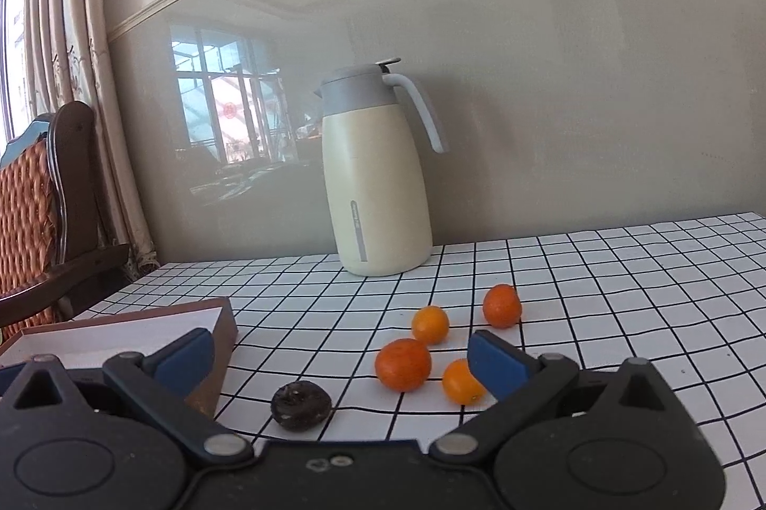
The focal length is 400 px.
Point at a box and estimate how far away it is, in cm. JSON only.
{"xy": [80, 344], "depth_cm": 40.0}
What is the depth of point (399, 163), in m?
0.472
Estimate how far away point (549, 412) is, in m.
0.069
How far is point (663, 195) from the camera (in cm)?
45.1
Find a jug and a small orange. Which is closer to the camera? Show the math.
Jug: pixel (371, 161), depth ≈ 46.6 cm
Small orange: pixel (403, 363), depth ≈ 26.7 cm
Compare the depths: 26.7 < 46.6
Answer: small orange
